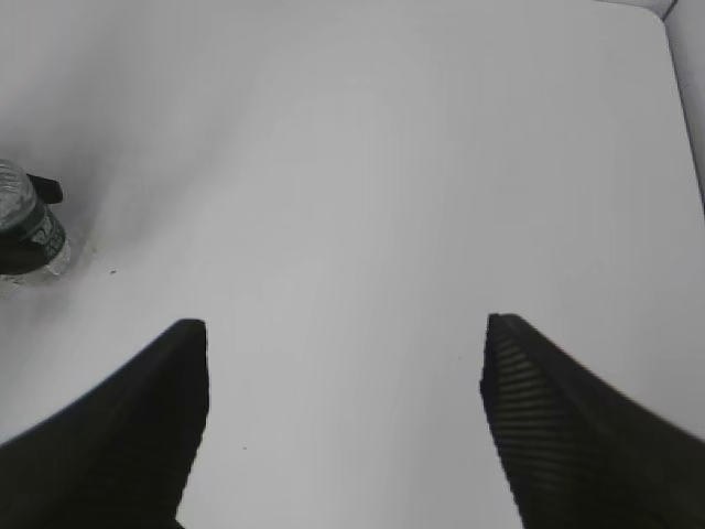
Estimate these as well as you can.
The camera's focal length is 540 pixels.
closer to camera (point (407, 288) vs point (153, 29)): Point (407, 288).
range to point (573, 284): 45.9 centimetres.
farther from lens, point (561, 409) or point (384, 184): Point (384, 184).
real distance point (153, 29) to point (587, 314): 49.9 centimetres.
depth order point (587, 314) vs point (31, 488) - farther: Point (587, 314).
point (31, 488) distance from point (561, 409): 7.2 centimetres.
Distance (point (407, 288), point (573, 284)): 14.1 centimetres.
